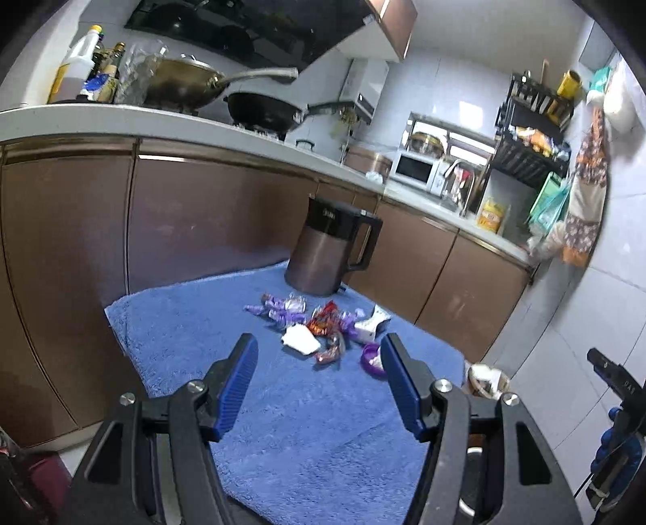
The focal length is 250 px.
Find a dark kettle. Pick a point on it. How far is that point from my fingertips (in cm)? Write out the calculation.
Where the fingertips would meet: at (319, 335), depth ≈ 13.1 cm
Dark kettle: at (329, 246), depth ≈ 60.5 cm
Ahead = object depth - fingertip depth = 60.5 - 13.1 = 47.4 cm
Right of the fingertips ≈ 2.4 cm
Down from the fingertips ≈ -9.5 cm
Straight-line distance = √(ahead² + right² + down²) = √(47.4² + 2.4² + (-9.5)²) = 48.4 cm
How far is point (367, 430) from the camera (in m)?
0.299
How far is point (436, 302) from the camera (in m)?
1.187
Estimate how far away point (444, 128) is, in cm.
151.1
